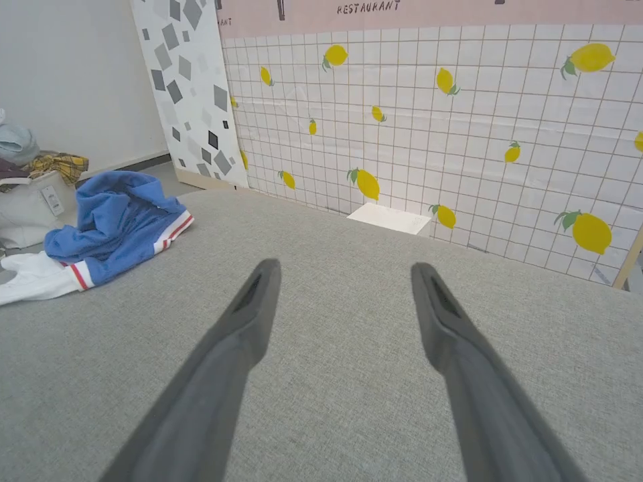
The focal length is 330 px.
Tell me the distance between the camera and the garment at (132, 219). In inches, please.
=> 17
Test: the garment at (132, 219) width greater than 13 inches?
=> No.
